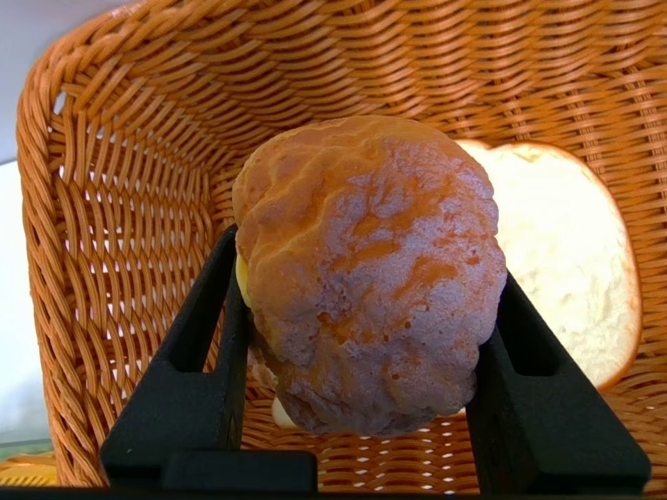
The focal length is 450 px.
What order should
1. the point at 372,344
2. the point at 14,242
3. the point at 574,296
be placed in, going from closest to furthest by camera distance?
the point at 372,344 → the point at 574,296 → the point at 14,242

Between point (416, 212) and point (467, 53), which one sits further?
point (467, 53)

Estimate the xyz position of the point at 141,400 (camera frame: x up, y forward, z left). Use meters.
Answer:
(-0.027, 0.077, 0.034)

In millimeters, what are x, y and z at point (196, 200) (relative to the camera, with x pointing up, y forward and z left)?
(24, 212, 65)

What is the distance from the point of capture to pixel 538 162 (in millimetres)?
171

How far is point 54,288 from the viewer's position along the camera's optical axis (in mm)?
150

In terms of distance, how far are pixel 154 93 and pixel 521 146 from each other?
0.472ft

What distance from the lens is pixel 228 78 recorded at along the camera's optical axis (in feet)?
0.58

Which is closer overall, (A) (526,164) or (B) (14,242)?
(A) (526,164)

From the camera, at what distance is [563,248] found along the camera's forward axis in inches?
6.45

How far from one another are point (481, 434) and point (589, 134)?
0.15 m

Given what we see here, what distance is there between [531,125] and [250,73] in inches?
4.73

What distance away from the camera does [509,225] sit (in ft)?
0.55

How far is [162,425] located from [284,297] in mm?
31

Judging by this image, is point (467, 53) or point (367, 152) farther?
point (467, 53)

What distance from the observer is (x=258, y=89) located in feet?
0.60

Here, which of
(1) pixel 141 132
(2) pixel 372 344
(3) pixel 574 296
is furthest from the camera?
(1) pixel 141 132

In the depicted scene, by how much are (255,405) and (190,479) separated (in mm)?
148

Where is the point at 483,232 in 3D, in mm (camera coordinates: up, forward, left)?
(3, 92, -30)

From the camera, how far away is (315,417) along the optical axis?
3.76 inches

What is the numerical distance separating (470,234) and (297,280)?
0.115 ft

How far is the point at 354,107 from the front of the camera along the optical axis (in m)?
0.19

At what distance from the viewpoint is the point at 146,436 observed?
2.80 inches
